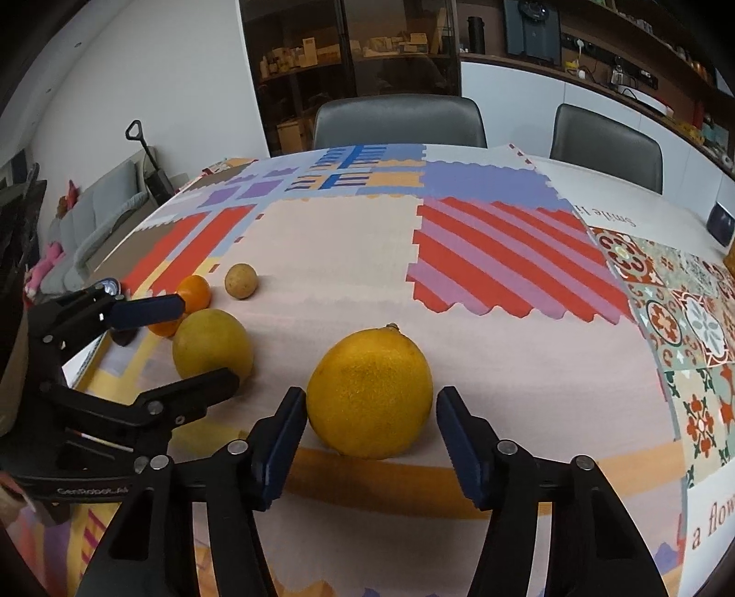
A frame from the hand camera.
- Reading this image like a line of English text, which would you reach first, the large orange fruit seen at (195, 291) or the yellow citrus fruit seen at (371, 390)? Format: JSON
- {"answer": "the large orange fruit"}
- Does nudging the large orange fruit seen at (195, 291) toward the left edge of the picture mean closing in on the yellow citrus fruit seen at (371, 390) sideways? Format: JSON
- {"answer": "no"}
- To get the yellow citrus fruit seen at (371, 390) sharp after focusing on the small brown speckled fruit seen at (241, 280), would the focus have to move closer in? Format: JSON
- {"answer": "yes"}
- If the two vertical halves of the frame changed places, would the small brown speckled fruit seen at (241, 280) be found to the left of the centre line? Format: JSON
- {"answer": "no"}
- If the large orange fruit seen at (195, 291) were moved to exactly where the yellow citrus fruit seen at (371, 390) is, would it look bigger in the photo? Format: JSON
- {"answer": "yes"}
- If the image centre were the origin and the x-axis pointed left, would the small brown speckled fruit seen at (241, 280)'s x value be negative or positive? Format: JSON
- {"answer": "positive"}
